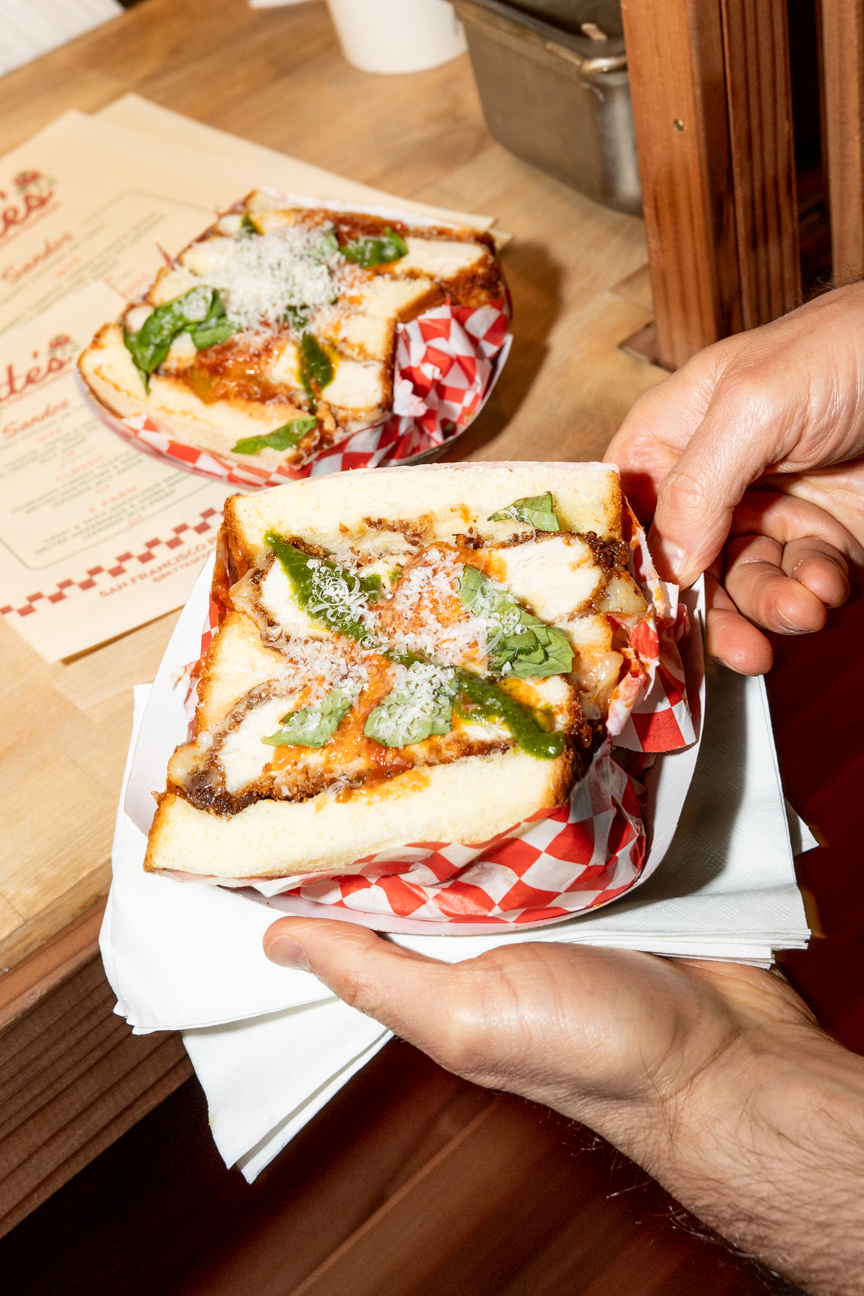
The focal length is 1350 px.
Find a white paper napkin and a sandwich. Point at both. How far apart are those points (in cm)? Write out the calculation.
White paper napkin: pixel (328, 1041), depth ≈ 35.2 cm
Sandwich: pixel (398, 666), depth ≈ 33.7 cm
Difference in the image plane ≈ 10.0 cm
Depth difference = 35.2 − 33.7 = 1.5 cm
Distance = √(difference in the image plane² + depth difference²) = √(10.0² + 1.5²) = 10.1 cm
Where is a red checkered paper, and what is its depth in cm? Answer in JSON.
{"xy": [548, 838], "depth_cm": 31.3}
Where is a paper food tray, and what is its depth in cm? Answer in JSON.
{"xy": [175, 732], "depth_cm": 37.0}
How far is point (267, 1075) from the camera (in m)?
0.35
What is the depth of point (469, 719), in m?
0.33
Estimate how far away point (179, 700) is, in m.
0.37
